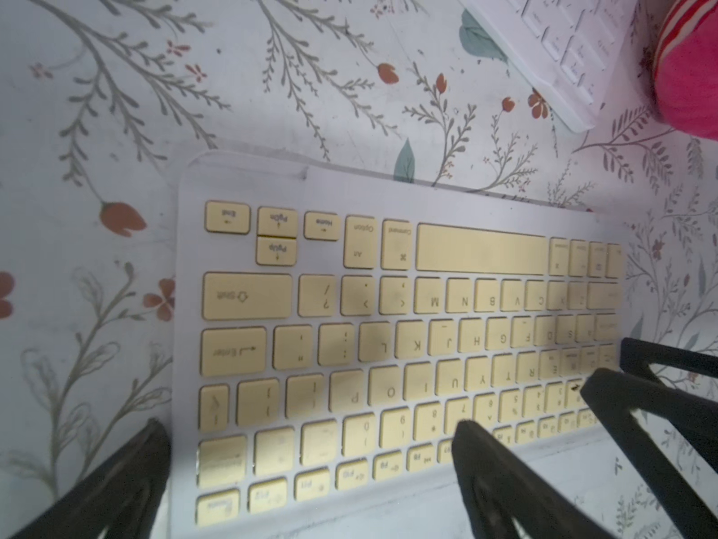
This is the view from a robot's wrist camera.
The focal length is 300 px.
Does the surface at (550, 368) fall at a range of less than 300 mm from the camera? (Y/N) Y
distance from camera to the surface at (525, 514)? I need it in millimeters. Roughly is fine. around 73 mm
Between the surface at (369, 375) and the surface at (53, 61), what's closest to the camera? the surface at (53, 61)
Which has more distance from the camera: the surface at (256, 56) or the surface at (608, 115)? the surface at (608, 115)
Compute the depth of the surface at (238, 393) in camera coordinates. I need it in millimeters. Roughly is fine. around 87 mm
